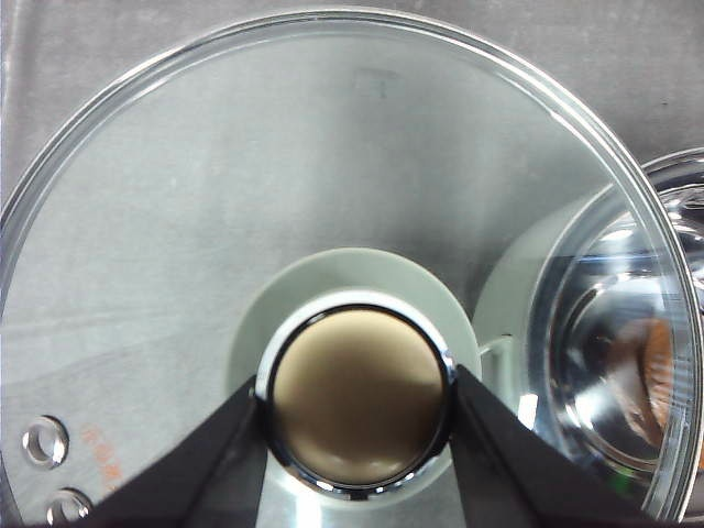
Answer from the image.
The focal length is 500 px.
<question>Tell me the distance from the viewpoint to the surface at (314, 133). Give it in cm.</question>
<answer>42.9 centimetres</answer>
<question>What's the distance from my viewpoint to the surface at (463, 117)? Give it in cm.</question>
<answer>42.7 centimetres</answer>
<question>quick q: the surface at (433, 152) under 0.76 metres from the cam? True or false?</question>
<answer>true</answer>
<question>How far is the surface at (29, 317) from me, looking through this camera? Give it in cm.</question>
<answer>40.5 centimetres</answer>
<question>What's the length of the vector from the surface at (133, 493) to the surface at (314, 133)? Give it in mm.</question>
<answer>384 millimetres</answer>
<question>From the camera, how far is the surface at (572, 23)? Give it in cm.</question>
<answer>43.9 centimetres</answer>
